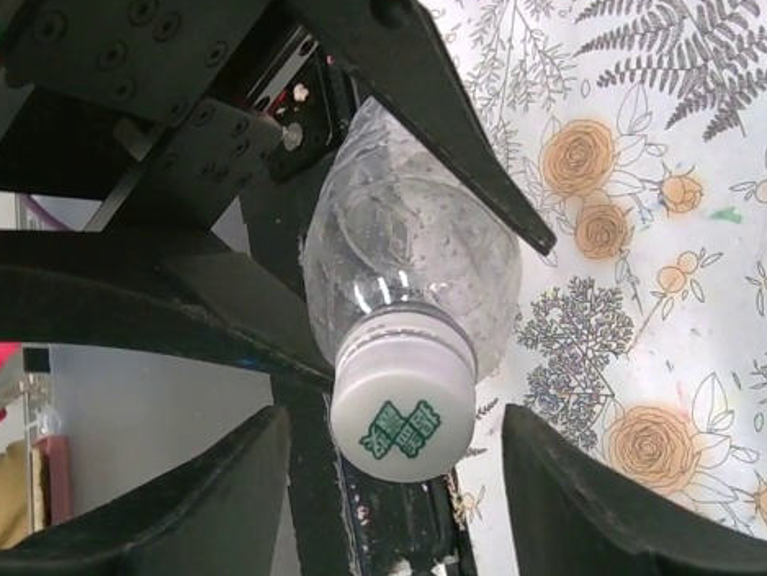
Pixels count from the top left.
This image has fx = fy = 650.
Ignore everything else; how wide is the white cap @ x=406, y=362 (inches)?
1.1 inches
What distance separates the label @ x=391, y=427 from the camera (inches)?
5.0 inches
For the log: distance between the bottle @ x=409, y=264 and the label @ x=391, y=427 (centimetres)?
4.2 centimetres
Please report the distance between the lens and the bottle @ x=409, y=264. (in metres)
0.151 metres
